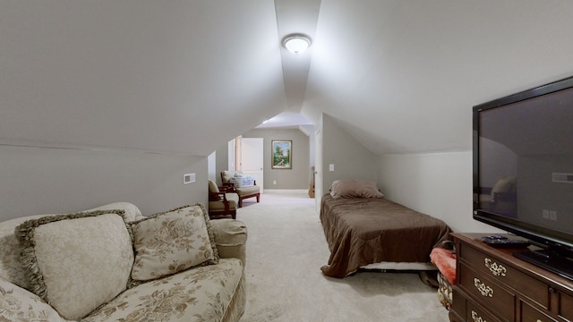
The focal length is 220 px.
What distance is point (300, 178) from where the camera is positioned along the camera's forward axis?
787 centimetres

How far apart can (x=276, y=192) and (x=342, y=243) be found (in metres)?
5.63

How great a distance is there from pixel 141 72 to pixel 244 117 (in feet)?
7.57

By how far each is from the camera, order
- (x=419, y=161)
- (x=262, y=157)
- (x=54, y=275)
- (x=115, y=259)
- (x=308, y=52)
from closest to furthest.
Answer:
(x=54, y=275) → (x=115, y=259) → (x=308, y=52) → (x=419, y=161) → (x=262, y=157)

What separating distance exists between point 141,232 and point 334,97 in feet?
9.05

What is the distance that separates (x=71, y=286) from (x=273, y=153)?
691 cm

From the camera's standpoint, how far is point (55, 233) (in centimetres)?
103

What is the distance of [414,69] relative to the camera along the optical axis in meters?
1.68

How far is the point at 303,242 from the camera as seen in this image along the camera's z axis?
325 centimetres

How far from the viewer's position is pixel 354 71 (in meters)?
2.24

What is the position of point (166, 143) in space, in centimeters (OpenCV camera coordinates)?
(-125, -18, 235)

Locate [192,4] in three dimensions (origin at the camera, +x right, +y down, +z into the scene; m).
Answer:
(-0.52, -0.87, 1.25)

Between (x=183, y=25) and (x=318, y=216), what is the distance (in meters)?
4.08

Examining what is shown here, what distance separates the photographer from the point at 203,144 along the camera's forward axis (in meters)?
3.20

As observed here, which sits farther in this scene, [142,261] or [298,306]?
[298,306]

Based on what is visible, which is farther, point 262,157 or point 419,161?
point 262,157

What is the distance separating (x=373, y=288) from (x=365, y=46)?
214 cm

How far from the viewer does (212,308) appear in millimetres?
1110

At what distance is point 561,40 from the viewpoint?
3.16ft

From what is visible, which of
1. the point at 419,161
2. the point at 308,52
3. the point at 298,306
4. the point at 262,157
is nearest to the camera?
the point at 298,306

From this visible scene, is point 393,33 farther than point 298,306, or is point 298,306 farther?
point 298,306

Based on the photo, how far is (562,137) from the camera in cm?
104

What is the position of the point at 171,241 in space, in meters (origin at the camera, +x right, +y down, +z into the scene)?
(-0.73, 0.51, 1.43)
